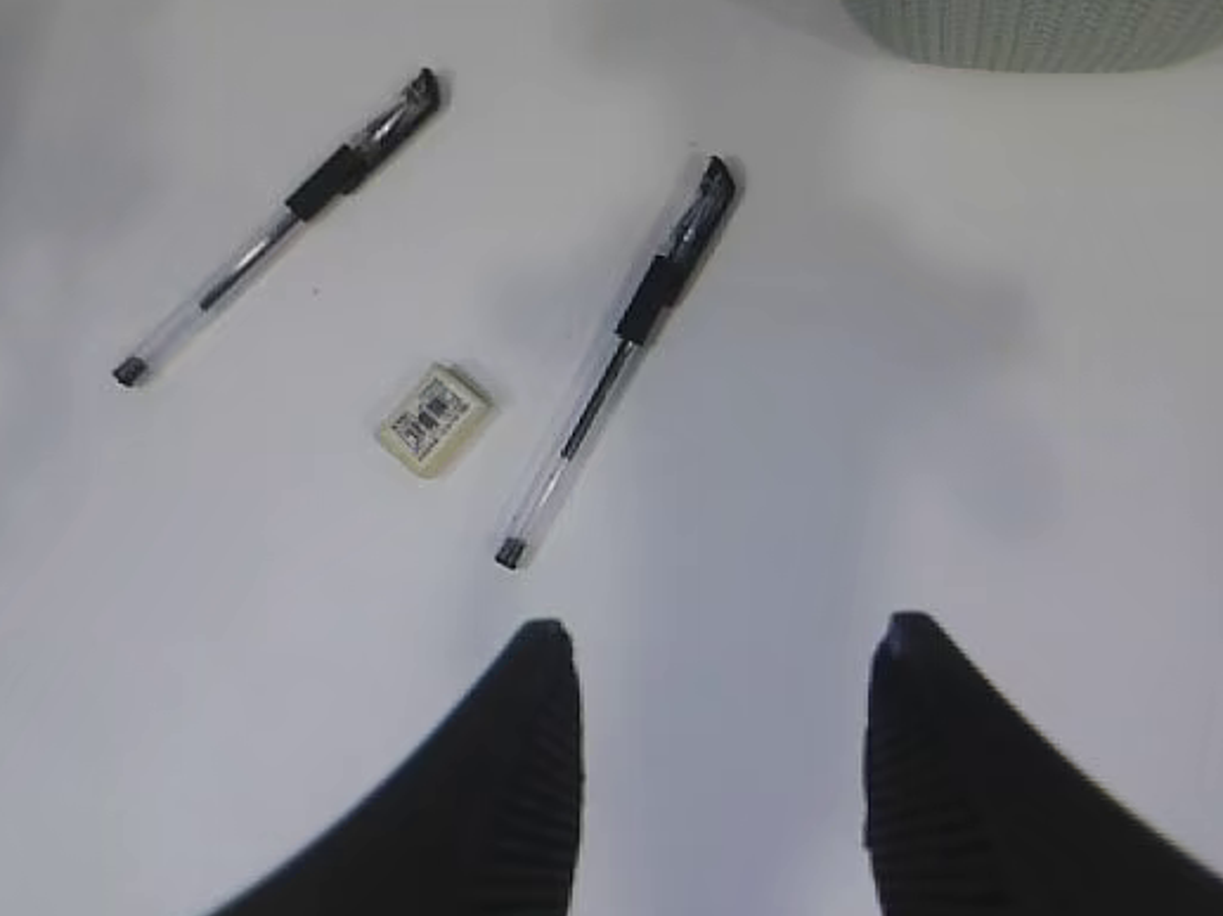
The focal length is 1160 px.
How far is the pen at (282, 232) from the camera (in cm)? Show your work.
True size ≈ 14.9 cm
Endpoints: (128, 385), (437, 81)
Size in pixels = √((437 - 128)² + (385 - 81)²) = 433 px
Distance = focal length · true size / size in pixels = 1160 · 14.9 / 433 = 39.9 cm
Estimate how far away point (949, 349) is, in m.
0.368
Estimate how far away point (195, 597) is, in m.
0.388
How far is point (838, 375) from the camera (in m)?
0.372
